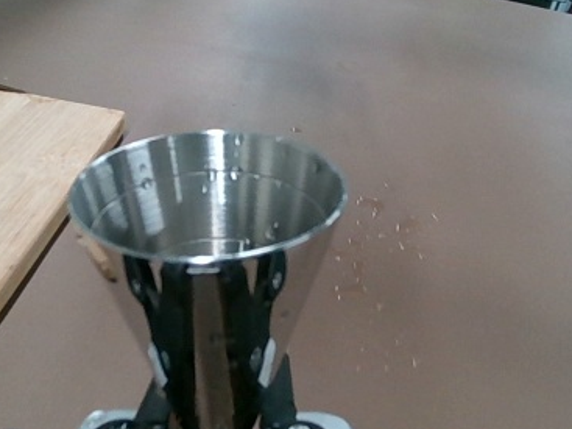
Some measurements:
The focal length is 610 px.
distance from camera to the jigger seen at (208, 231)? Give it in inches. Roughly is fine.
5 in
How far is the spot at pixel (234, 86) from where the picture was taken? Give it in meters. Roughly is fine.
0.62 m
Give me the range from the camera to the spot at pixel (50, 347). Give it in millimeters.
296 mm
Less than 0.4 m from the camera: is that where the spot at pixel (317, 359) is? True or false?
true
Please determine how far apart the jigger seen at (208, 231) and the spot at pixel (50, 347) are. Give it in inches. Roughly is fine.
8 in
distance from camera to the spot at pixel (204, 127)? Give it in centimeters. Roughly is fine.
53 cm
